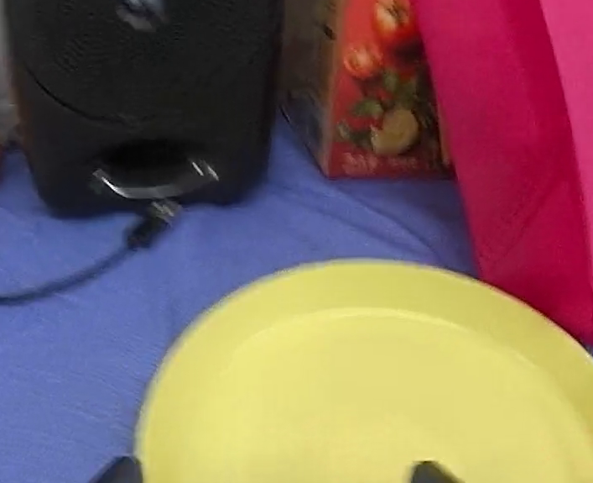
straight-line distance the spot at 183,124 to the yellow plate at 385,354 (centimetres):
13.7
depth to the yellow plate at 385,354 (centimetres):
24.7
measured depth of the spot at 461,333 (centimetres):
25.8
